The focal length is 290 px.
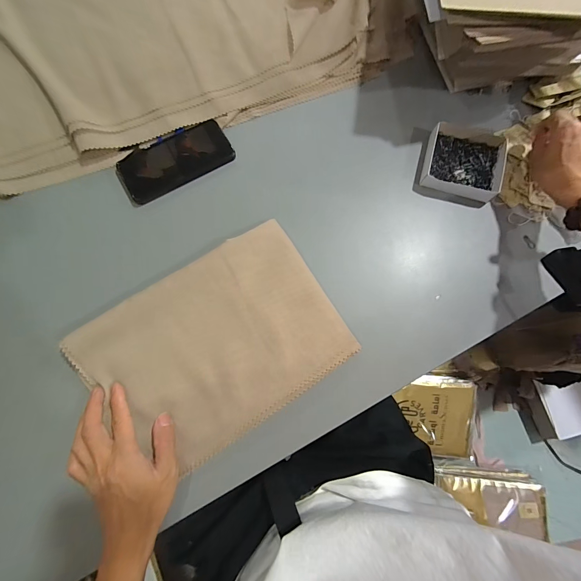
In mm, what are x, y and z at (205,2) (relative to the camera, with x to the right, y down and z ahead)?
(-130, -440, 439)

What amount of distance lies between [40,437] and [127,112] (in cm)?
59.4

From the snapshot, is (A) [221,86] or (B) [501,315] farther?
(A) [221,86]

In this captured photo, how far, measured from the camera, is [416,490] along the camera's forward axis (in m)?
0.389

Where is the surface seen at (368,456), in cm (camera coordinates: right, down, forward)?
(11.3, 24.0, 41.6)

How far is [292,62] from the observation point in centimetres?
45.4

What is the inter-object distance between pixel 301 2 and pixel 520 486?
1349 millimetres

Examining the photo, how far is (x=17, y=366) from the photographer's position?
494mm

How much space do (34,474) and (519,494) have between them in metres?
1.267

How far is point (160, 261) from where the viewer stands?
527mm

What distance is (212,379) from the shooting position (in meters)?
0.352

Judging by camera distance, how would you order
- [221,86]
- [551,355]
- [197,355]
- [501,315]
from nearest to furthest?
[197,355] < [501,315] < [221,86] < [551,355]

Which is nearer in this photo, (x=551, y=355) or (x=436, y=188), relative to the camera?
(x=436, y=188)

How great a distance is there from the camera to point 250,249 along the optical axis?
0.393 meters

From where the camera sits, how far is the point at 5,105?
408 millimetres

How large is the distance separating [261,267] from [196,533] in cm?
38.9

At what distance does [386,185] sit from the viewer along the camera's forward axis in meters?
0.438

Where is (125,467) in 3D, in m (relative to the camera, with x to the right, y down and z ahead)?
(-0.174, 0.187, 0.303)

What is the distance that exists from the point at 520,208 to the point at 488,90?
0.714 feet

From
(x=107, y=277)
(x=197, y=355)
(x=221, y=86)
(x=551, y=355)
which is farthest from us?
(x=551, y=355)

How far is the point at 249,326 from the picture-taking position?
367mm

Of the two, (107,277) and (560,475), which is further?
(560,475)

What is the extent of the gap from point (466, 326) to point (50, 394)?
728 millimetres
